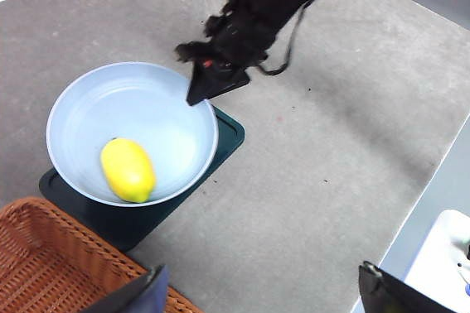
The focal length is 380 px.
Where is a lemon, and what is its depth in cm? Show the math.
Location: (127, 165)
Edges: (116, 138), (140, 202)
Size in pixels = √((140 - 116)² + (202 - 138)²) = 68 px
True size ≈ 8.5 cm
Depth = focal length · true size / size in pixels = 380 · 8.5 / 68 = 47.5 cm
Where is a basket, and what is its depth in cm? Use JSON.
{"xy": [55, 268], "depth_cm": 45.9}
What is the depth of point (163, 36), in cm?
68.6
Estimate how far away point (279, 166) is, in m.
0.58
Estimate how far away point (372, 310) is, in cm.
10.2
